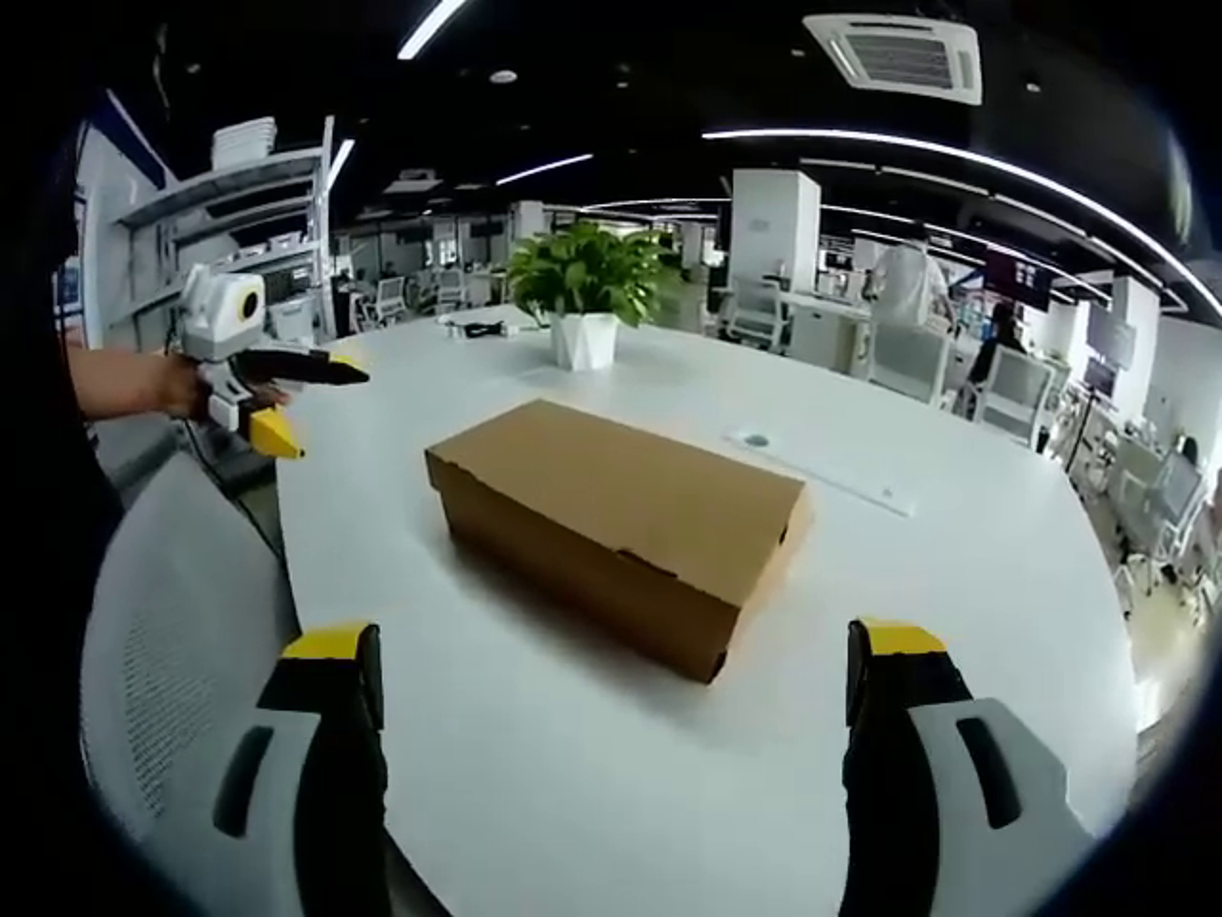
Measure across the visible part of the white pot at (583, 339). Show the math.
True size ≈ 13.3 cm
Opposite edges: (552, 341), (613, 341)
Size in pixels = 613 − 552 = 61 px
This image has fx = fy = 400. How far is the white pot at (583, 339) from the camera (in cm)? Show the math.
Distance = focal length × true size / size in pixels = 400 × 13.3 / 61 = 87.2 cm
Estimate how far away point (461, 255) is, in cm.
604.3
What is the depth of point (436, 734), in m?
0.196
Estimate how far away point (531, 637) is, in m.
0.279
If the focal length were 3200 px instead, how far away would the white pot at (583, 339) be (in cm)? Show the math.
Distance = focal length × true size / size in pixels = 3200 × 13.3 / 61 = 697.7 cm
